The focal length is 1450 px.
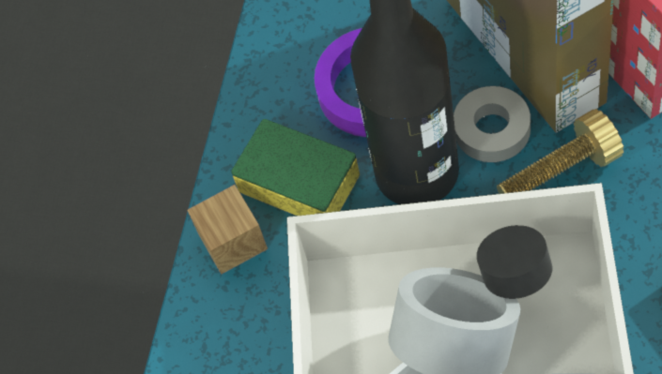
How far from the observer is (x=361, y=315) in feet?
4.045

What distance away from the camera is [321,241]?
1.233 metres

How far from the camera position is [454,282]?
3.898 feet

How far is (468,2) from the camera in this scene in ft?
4.353

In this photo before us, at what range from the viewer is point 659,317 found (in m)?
1.201

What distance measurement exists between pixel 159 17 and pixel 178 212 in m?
0.345

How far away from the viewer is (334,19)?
139.0 centimetres

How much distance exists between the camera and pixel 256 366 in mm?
1226

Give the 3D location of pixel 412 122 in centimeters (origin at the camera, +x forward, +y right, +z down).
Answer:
(115.5, 6.5, -5.2)

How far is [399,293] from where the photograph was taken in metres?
1.142

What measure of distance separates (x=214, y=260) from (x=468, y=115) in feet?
0.857

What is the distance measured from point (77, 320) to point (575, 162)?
0.939 meters

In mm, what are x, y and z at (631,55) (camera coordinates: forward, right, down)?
(1253, 260, -114)

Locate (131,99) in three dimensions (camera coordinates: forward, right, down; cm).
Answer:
(214.5, -29.6, -13.0)

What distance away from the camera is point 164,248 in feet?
6.614

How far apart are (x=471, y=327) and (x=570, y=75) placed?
0.254 metres

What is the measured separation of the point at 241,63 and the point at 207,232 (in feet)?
0.692

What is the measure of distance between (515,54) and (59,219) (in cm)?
96.8
